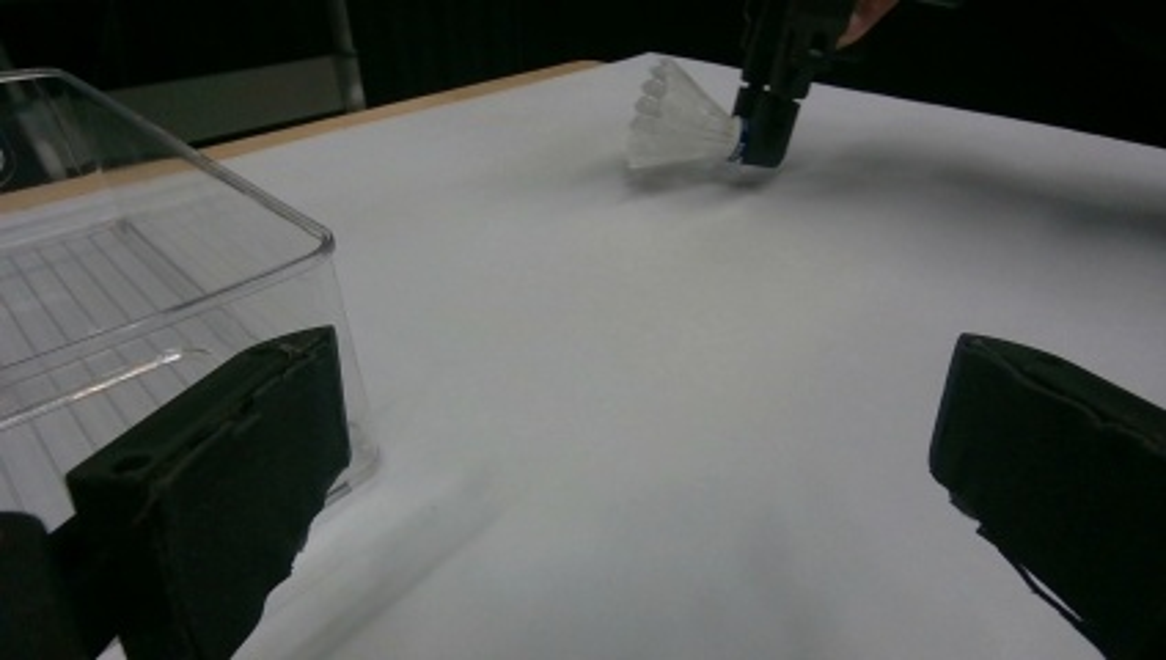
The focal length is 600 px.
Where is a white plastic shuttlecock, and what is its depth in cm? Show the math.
Location: (686, 130)
Edges: (636, 114), (727, 114)
Apparent size = 727 - 636 = 91 px
Actual size ≈ 5.3 cm
Distance = focal length * actual size / apparent size = 600 * 5.3 / 91 = 34.9 cm
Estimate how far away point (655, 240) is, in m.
0.32
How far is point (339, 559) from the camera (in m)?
0.16
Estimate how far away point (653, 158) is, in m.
0.36
